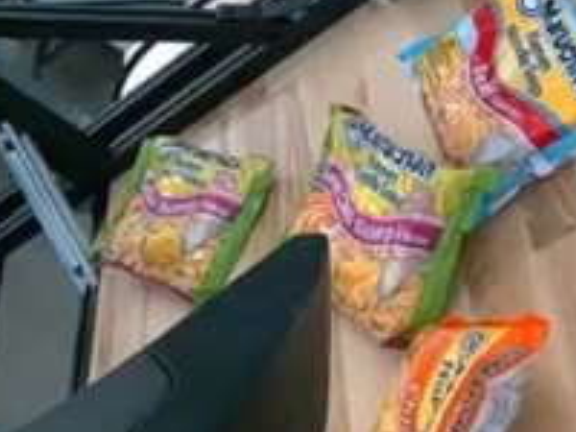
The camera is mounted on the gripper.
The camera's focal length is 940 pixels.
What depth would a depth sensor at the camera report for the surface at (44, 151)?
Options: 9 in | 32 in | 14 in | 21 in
32 in
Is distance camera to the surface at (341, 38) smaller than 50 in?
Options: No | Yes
Yes
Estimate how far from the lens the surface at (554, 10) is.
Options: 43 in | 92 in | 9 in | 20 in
20 in
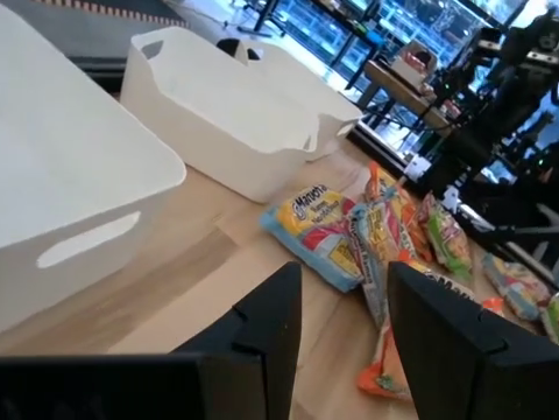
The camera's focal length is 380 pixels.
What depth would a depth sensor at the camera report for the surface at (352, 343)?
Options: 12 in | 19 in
12 in
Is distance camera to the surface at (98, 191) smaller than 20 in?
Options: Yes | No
Yes
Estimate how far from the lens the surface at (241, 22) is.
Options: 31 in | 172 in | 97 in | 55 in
172 in
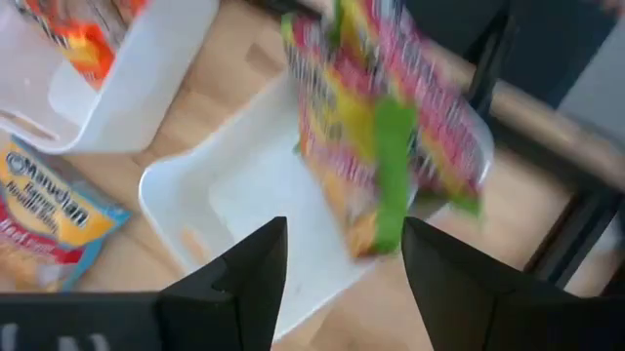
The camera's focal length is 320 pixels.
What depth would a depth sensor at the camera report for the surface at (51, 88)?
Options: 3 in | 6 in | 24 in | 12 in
12 in
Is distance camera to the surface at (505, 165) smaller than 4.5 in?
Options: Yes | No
No
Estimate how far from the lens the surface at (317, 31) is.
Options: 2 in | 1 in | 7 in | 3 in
7 in
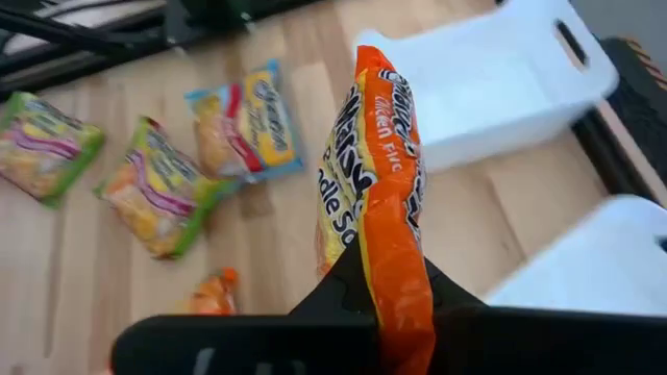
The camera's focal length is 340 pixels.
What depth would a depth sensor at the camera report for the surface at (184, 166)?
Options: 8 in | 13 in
13 in
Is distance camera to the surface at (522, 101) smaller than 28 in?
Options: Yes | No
Yes
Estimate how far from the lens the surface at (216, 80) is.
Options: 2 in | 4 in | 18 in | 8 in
18 in
